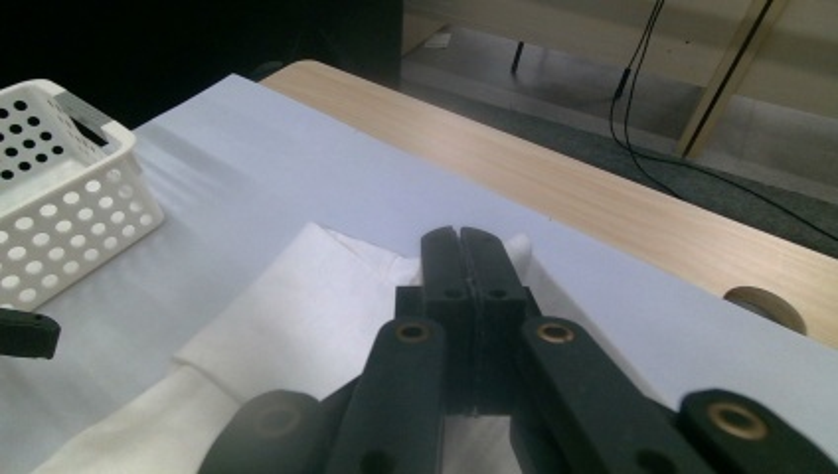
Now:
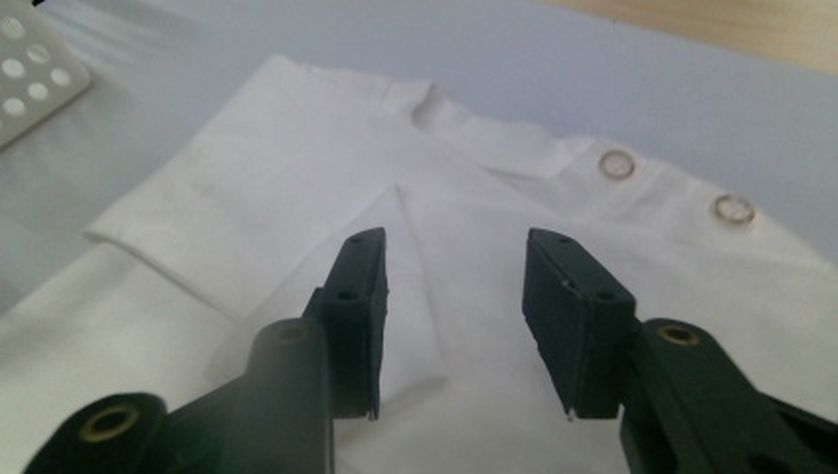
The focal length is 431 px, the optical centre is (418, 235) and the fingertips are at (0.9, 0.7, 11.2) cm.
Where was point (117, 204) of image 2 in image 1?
[196, 338]
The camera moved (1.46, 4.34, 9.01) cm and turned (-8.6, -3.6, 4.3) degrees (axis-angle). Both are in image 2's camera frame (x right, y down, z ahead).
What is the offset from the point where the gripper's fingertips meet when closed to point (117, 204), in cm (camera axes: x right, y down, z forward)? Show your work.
Same point in image 1: (196, 338)
Lens distortion: small
Corrected for the turn = (196, 338) rotated by (8.6, 3.6, -4.3) degrees = (240, 284)
Disparity in x = 240 - 117 = 123 px
Pixels from centre = 240 - 418 = -178 px
Depth = (focal length * move right - pixels from centre * move ahead) / disparity = (431 * 1.46 - (-178) * 9.01) / 123 = (629.26 - (-1603.78)) / 123 = 2233.04 / 123 = 18.2 cm
Right of the camera: about -12.9 cm
Down from the camera: about -1.3 cm
Offset = (right, down, depth) - fingertips = (-12.9, -1.3, 18.2) - (0.9, 0.7, 11.2) = (-13.8, -2.0, 7.0) cm
Would the fingertips close on that exact spot? no
